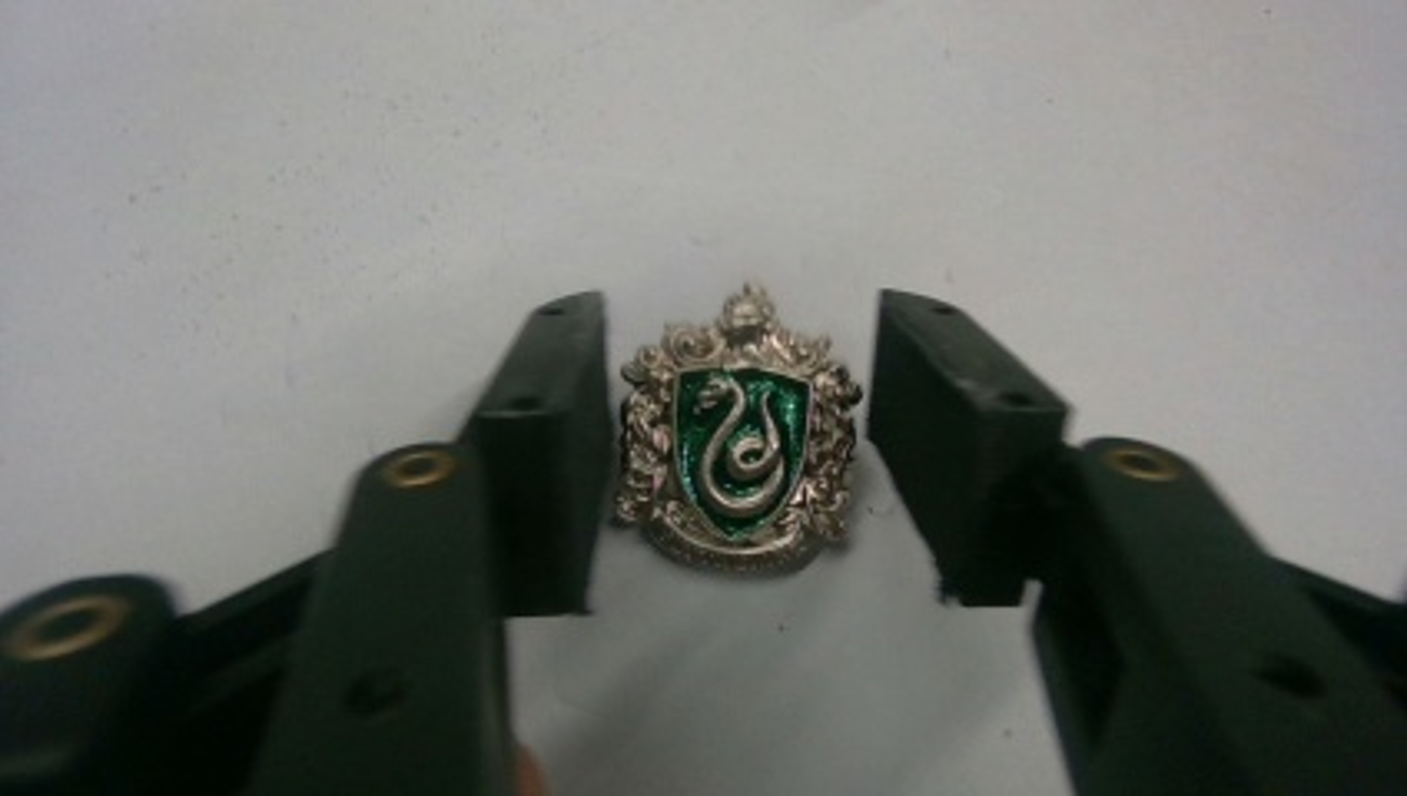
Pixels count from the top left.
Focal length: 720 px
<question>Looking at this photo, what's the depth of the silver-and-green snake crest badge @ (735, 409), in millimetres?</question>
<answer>92 mm</answer>
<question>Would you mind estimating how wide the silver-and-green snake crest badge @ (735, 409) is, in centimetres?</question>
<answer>3.1 cm</answer>
